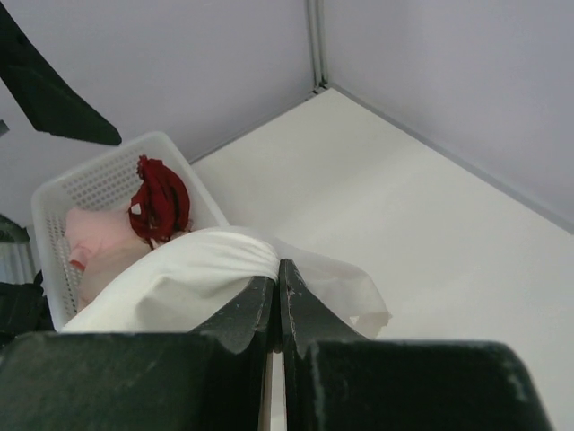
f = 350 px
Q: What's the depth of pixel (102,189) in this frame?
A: 68.7 centimeters
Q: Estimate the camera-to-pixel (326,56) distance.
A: 85.6 centimeters
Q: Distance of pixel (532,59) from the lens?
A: 47.7 centimeters
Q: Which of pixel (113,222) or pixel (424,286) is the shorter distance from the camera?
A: Pixel (424,286)
